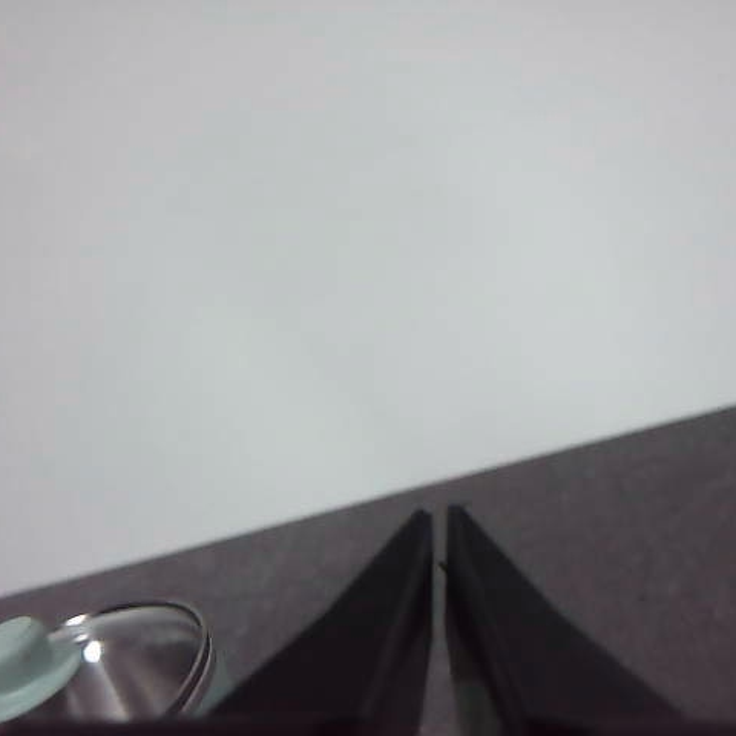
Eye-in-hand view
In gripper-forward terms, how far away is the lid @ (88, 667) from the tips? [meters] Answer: 0.158 metres.
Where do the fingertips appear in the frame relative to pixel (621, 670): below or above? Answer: Above.
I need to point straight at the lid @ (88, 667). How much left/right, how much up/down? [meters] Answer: 0.170 metres left and 0.187 metres down.
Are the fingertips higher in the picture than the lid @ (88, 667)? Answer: Yes.
